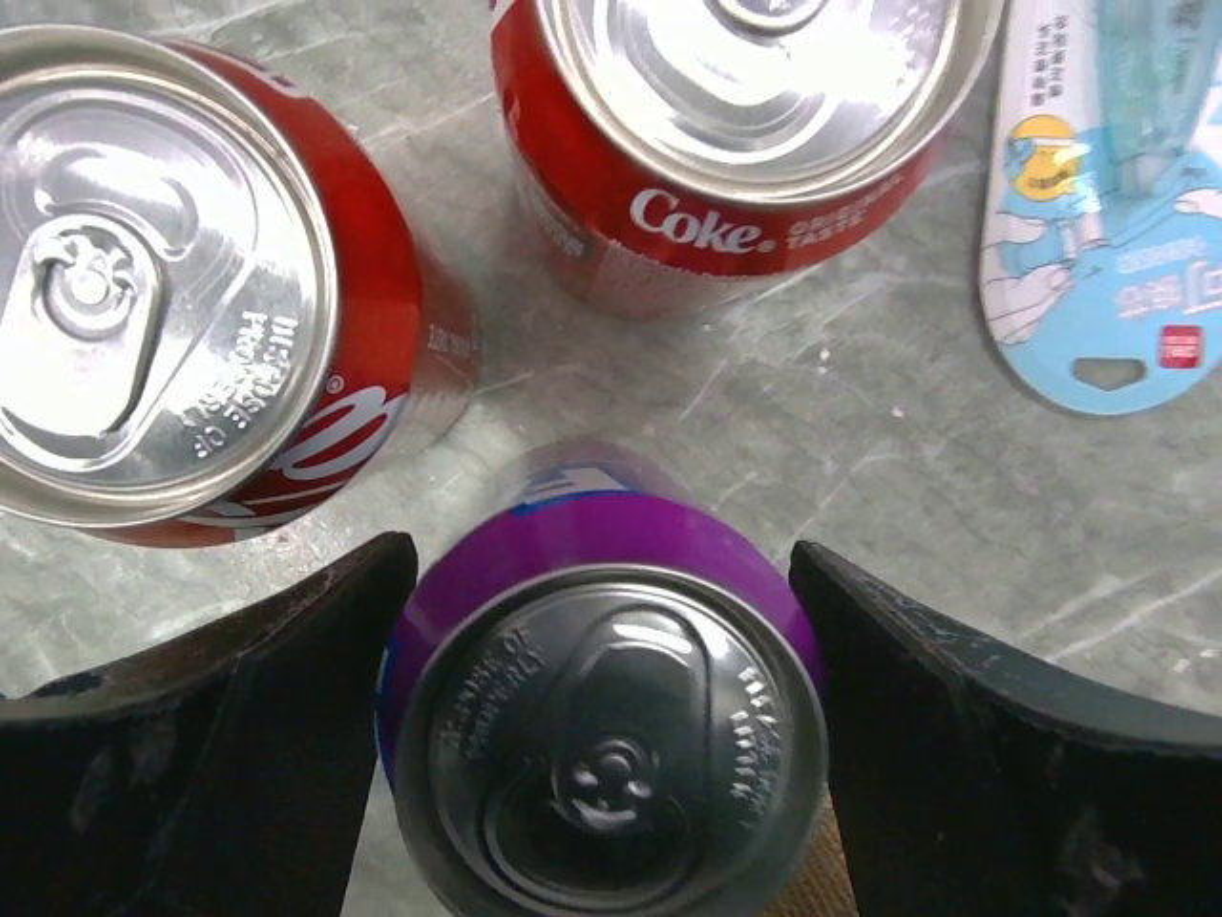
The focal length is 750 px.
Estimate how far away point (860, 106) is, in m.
0.086
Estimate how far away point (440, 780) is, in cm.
9.2
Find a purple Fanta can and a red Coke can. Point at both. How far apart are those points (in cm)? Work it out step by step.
Purple Fanta can: at (604, 736), depth ≈ 9.0 cm
Red Coke can: at (226, 316), depth ≈ 8.3 cm
Difference in the image plane ≈ 6.5 cm
Depth difference = 9.0 - 8.3 = 0.7 cm
Straight-line distance = √(difference in the image plane² + depth difference²) = √(6.5² + 0.7²) = 6.5 cm
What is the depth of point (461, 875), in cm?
9.4
